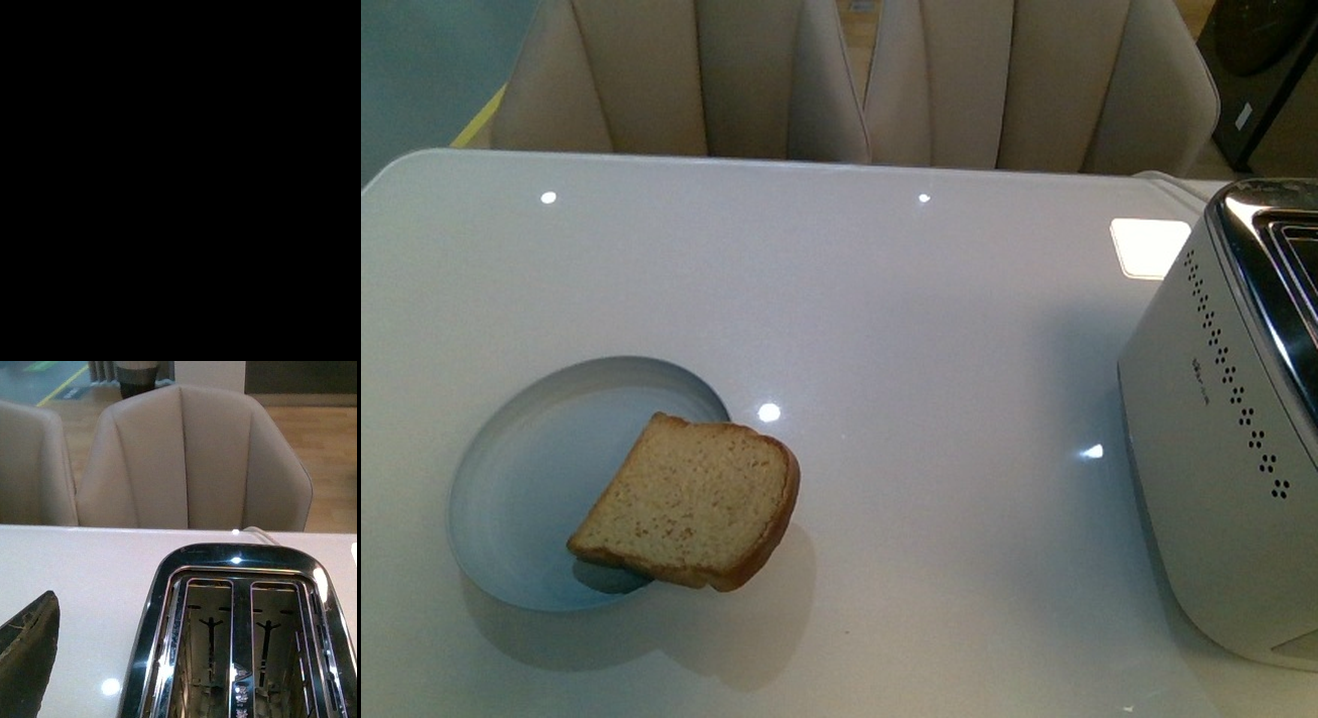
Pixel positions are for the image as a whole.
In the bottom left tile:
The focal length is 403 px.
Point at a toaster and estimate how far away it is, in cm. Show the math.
Location: (241, 665)
Endpoints: (133, 649), (352, 649)
Size in the image = 352 − 133 = 219 px
Physical size ≈ 15.1 cm
Distance = focal length × physical size / size in the image = 403 × 15.1 / 219 = 27.8 cm
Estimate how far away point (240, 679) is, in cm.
25.9
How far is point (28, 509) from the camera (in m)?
0.87
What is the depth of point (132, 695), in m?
0.25
